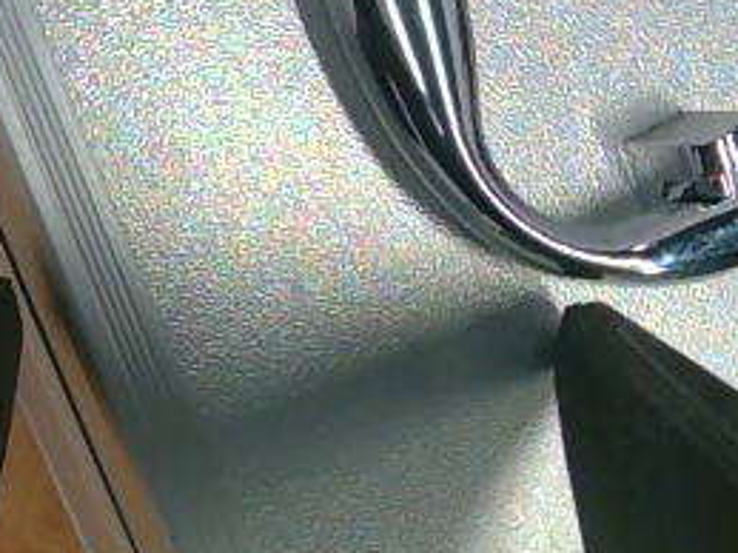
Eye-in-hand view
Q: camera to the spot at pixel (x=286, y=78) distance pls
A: Depth: 13.3 cm.
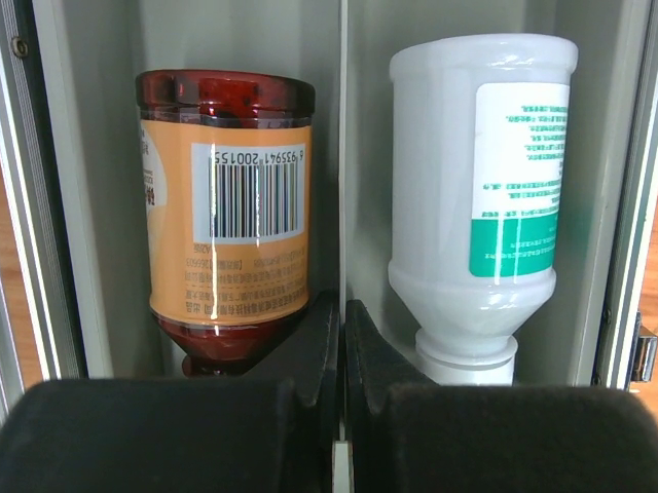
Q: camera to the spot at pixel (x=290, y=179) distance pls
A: Depth: 11.2 cm.
